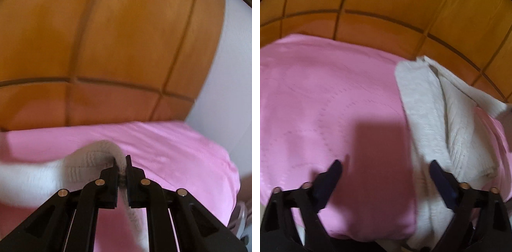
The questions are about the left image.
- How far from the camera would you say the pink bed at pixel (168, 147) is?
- 478 mm
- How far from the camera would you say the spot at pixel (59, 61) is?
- 248 mm
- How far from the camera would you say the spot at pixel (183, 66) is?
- 480 mm
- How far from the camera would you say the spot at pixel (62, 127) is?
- 378 mm
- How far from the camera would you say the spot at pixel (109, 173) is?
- 91 mm
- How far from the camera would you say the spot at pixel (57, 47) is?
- 220 mm
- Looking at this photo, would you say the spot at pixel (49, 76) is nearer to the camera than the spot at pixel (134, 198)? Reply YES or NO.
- NO
